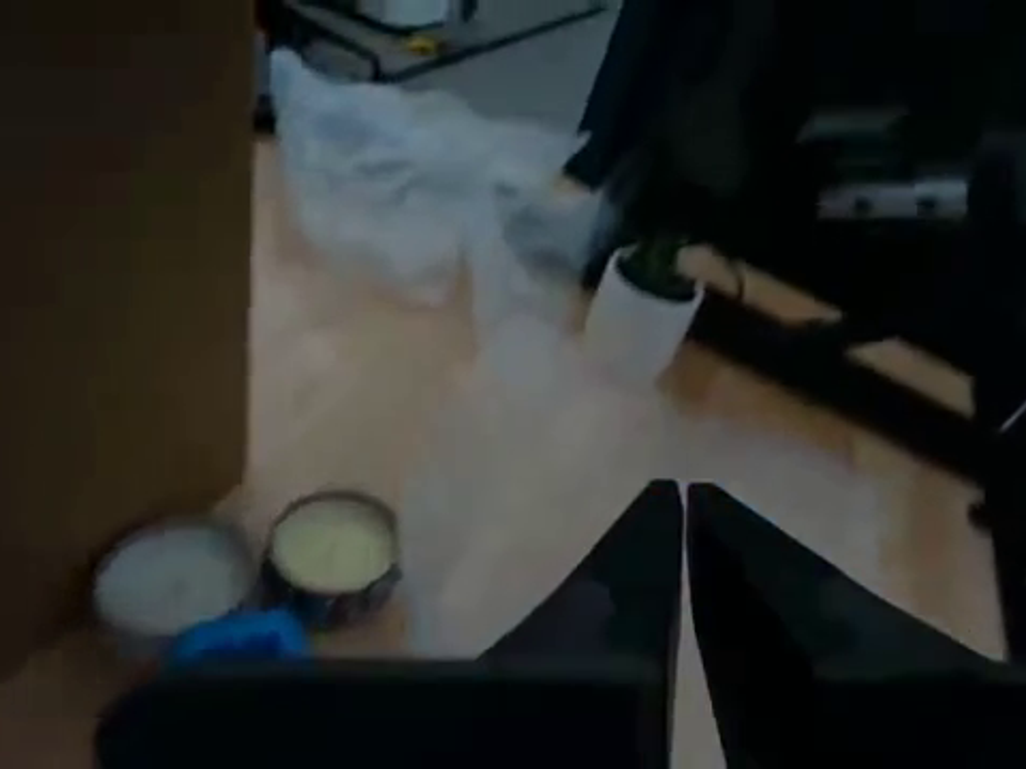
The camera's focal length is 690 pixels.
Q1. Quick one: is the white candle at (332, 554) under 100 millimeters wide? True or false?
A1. True.

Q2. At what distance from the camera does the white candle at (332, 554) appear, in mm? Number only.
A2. 317

